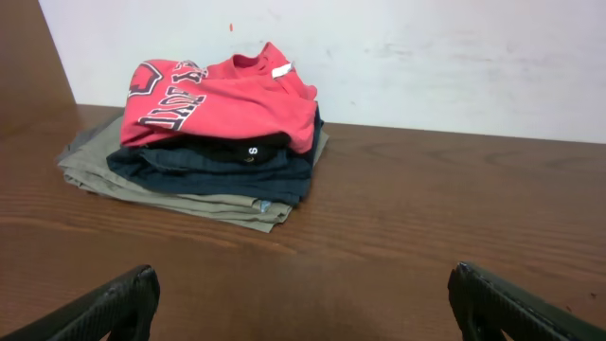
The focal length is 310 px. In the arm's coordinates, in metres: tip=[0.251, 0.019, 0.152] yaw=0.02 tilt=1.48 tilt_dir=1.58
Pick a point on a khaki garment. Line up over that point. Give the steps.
Khaki garment: at (87, 173)
Spot straight below the gripper: below the image
Offset right in the image ≈ -0.259 m
Offset up in the image ≈ 0.254 m
Image right, in the arm's axes = (cos(yaw), sin(yaw)) = (cos(0.02), sin(0.02)) = (1.000, 0.020)
Image up, in the arm's axes = (-sin(yaw), cos(yaw)) = (-0.020, 1.000)
Move = offset right × image right + offset up × image up = -0.259 × (1.000, 0.020) + 0.254 × (-0.020, 1.000) = (-0.264, 0.249) m
Goal = tip + move = (0.251, 0.019) + (-0.264, 0.249) = (-0.013, 0.268) m
Length of the move = √((-0.264)² + 0.249²) = 0.363 m
Lined up before the move (within 0.02 m)? 0.363 ≥ 0.02, so no
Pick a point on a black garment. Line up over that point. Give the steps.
Black garment: at (175, 170)
Spot straight below the gripper: below the image
Offset right in the image ≈ -0.139 m
Offset up in the image ≈ 0.235 m
Image right, in the arm's axes = (cos(yaw), sin(yaw)) = (cos(0.02), sin(0.02)) = (1.000, 0.020)
Image up, in the arm's axes = (-sin(yaw), cos(yaw)) = (-0.020, 1.000)
Move = offset right × image right + offset up × image up = -0.139 × (1.000, 0.020) + 0.235 × (-0.020, 1.000) = (-0.144, 0.232) m
Goal = tip + move = (0.251, 0.019) + (-0.144, 0.232) = (0.107, 0.251) m
Length of the move = √((-0.144)² + 0.232²) = 0.273 m
Lined up before the move (within 0.02 m)? 0.273 ≥ 0.02, so no
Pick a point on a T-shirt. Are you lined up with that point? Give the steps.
T-shirt: at (225, 100)
Spot straight below the gripper: below the image
Offset right in the image ≈ -0.089 m
Offset up in the image ≈ 0.285 m
Image right, in the arm's axes = (cos(yaw), sin(yaw)) = (cos(0.02), sin(0.02)) = (1.000, 0.020)
Image up, in the arm's axes = (-sin(yaw), cos(yaw)) = (-0.020, 1.000)
Move = offset right × image right + offset up × image up = -0.089 × (1.000, 0.020) + 0.285 × (-0.020, 1.000) = (-0.095, 0.283) m
Goal = tip + move = (0.251, 0.019) + (-0.095, 0.283) = (0.156, 0.302) m
Length of the move = √((-0.095)² + 0.283²) = 0.299 m
Lined up (within 0.02 m)? 0.299 ≥ 0.02, so no
